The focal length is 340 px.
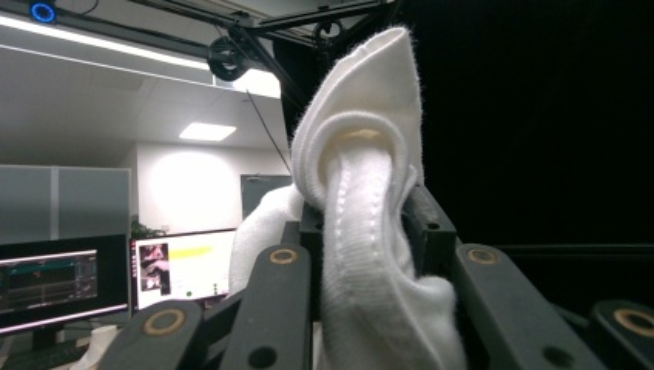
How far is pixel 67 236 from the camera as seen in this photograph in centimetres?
173.1

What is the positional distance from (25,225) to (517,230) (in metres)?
2.138

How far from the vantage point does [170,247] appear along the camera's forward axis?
5.555ft

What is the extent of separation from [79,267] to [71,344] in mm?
322

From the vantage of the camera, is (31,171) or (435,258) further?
(31,171)

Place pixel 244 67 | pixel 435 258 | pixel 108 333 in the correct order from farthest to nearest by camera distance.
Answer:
pixel 244 67, pixel 108 333, pixel 435 258

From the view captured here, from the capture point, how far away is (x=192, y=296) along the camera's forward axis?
1.710m

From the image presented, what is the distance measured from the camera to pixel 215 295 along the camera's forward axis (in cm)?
177.0

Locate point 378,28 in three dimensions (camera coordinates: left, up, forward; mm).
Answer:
(-202, 619, 1317)

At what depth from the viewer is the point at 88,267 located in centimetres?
151.3

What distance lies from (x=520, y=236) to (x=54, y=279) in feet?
5.996

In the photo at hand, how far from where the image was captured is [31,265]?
1.399 meters

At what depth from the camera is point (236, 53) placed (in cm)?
168.4

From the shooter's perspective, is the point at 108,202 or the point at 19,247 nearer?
the point at 19,247

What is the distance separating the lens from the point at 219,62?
1.705 meters

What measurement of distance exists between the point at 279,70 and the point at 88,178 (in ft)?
4.099

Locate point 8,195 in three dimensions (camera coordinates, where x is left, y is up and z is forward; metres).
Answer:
(1.529, -0.047, 1.594)
